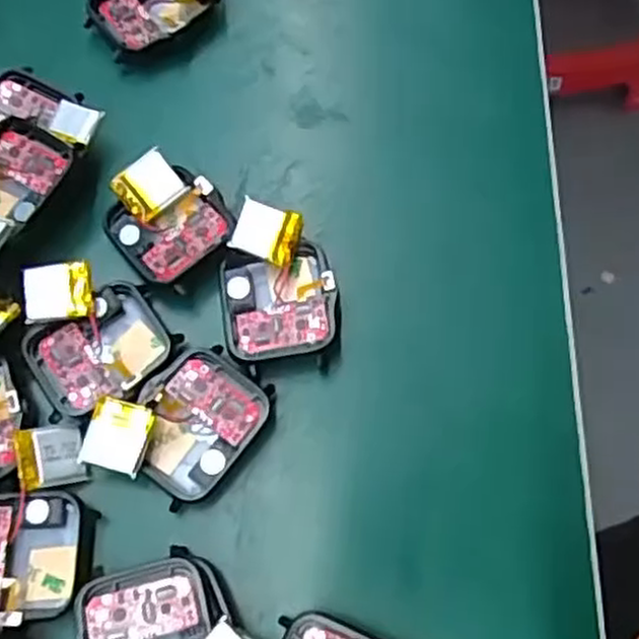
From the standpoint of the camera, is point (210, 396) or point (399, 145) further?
point (399, 145)

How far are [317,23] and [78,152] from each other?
11.2cm

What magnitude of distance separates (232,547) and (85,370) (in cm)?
7.4

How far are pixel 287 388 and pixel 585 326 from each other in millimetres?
857

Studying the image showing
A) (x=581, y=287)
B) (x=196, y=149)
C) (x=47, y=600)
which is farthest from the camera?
(x=581, y=287)

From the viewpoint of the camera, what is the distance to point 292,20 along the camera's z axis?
1.019ft

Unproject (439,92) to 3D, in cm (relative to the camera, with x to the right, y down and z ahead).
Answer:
(4.7, -8.9, 29.9)

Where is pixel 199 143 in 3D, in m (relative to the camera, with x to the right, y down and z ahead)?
(-0.046, -0.067, 0.290)

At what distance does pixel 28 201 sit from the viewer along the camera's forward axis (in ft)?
0.853

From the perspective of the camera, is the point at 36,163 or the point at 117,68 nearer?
the point at 36,163

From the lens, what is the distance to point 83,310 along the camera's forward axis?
25.4cm

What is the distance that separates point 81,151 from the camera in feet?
0.884

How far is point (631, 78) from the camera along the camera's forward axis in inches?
41.48

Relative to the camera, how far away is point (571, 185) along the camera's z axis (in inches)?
43.87

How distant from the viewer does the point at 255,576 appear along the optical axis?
236 millimetres

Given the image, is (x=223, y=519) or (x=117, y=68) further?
(x=117, y=68)

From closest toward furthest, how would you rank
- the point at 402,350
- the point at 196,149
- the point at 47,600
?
the point at 47,600, the point at 402,350, the point at 196,149

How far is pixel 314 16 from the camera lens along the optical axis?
310 mm

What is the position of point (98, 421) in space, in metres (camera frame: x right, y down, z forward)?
(-0.068, 0.031, 0.236)

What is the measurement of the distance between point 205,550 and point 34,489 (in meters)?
0.055

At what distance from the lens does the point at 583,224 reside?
42.93 inches

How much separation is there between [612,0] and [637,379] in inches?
27.05

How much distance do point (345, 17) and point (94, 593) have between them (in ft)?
0.760
